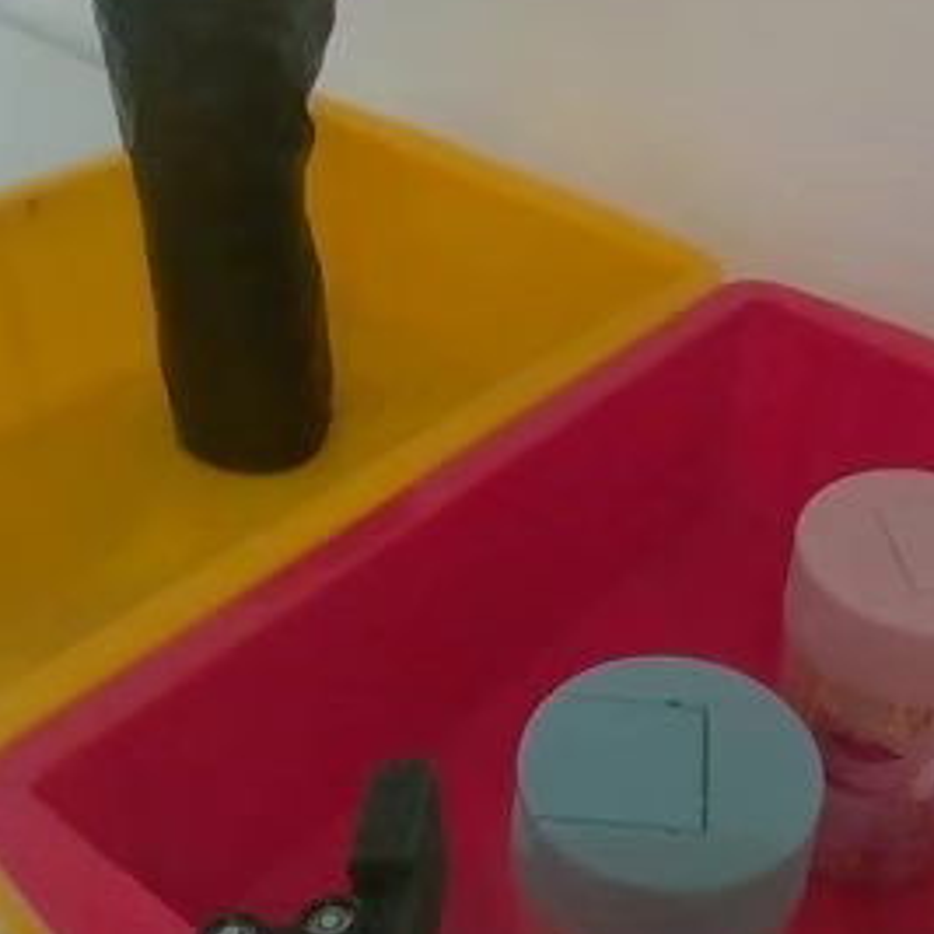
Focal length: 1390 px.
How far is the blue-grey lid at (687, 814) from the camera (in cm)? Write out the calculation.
Actual size ≈ 4.6 cm
Opposite edges: (519, 801), (811, 825)
Size in pixels = √((811 - 519)² + (825 - 801)²) = 293 px
Distance from the camera = focal length × actual size / size in pixels = 1390 × 4.6 / 293 = 21.8 cm
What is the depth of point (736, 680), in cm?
23.7
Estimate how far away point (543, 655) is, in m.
0.351
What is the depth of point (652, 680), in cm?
23.6
